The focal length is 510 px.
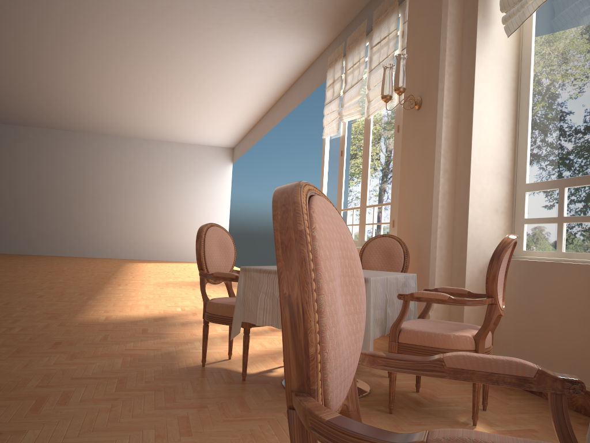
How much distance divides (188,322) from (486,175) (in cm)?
305

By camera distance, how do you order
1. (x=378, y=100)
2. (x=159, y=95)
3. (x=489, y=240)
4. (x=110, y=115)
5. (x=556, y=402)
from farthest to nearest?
(x=110, y=115) → (x=159, y=95) → (x=378, y=100) → (x=489, y=240) → (x=556, y=402)

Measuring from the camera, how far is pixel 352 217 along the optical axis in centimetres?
644

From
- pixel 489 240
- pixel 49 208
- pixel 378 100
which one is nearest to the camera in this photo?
pixel 489 240

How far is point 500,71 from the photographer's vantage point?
3.57 metres

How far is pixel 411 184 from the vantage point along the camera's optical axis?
13.1ft

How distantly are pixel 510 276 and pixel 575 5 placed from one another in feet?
5.67

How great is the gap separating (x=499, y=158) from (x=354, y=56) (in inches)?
143

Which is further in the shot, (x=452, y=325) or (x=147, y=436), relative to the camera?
(x=452, y=325)

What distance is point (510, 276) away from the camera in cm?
333

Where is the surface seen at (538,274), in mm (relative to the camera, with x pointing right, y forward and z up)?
(1474, 3094, -285)

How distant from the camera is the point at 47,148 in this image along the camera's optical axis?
53.0 ft

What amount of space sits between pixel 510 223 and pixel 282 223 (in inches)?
127

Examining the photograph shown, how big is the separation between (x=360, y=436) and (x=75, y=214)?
1729cm

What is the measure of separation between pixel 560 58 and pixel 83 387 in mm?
3439

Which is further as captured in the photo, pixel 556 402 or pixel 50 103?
pixel 50 103

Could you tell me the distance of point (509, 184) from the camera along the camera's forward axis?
3.57m

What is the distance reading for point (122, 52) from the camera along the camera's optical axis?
8975 millimetres

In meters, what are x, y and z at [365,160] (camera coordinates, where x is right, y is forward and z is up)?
(0.85, 6.18, 0.82)

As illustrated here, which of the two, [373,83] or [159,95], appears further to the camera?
[159,95]

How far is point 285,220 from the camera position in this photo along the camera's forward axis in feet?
2.41

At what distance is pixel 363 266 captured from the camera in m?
3.83

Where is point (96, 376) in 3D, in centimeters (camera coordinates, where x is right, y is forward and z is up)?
(-113, 291, -85)
